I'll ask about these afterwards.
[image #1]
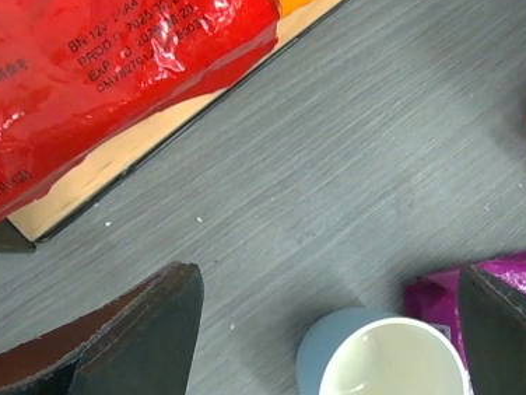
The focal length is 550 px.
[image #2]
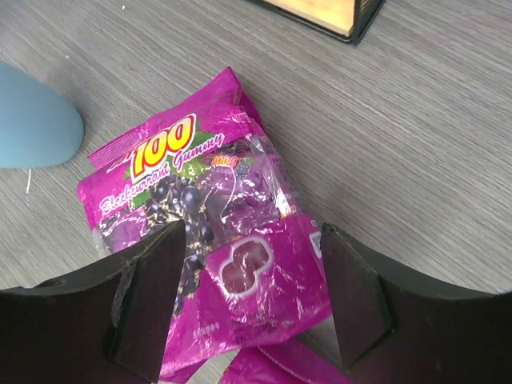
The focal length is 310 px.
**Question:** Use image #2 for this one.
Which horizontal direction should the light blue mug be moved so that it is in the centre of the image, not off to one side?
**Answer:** Right.

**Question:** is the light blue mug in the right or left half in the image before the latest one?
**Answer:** Right.

